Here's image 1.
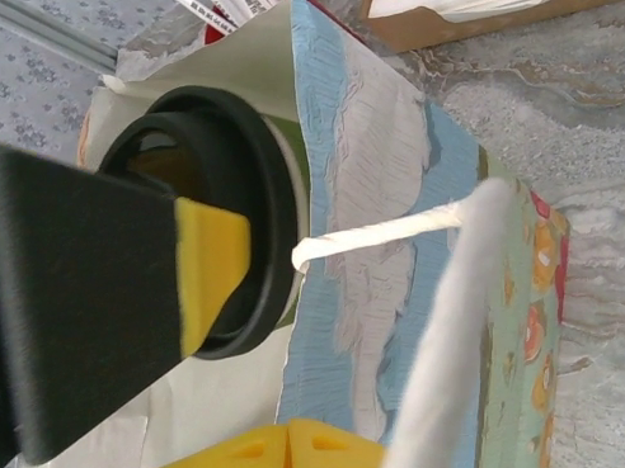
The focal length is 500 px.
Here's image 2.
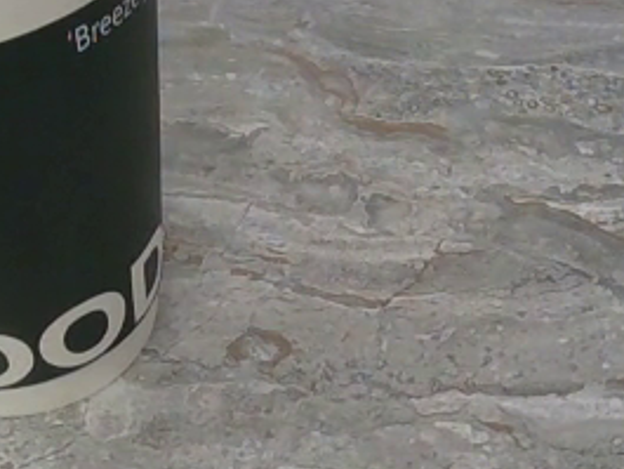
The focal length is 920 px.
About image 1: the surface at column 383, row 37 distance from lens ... 425 millimeters.
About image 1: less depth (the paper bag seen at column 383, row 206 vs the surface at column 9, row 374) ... The surface at column 9, row 374.
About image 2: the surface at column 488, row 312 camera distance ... 220 millimeters.
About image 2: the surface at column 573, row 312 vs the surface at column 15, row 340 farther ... The surface at column 573, row 312.
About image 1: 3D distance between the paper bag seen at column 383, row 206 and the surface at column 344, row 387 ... 51 millimeters.
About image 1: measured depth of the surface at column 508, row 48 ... 383 millimeters.
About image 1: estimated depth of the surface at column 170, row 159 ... 152 millimeters.
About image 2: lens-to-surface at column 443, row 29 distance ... 314 millimeters.
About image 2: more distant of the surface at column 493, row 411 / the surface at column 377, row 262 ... The surface at column 377, row 262.
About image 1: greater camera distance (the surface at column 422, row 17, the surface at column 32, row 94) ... The surface at column 32, row 94.
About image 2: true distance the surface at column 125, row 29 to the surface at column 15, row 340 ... 65 millimeters.
